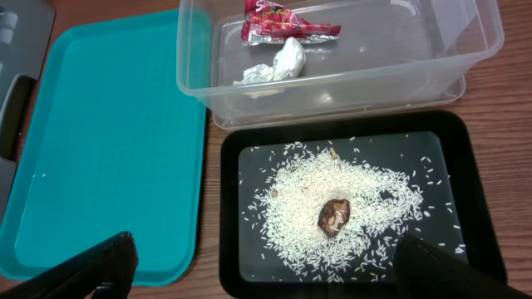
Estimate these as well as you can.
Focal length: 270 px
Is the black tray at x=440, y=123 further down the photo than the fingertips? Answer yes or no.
no

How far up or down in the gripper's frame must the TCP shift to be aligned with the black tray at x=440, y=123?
down 1.1 inches

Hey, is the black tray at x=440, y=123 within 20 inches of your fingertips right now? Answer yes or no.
yes

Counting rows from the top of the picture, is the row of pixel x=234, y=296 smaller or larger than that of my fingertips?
larger

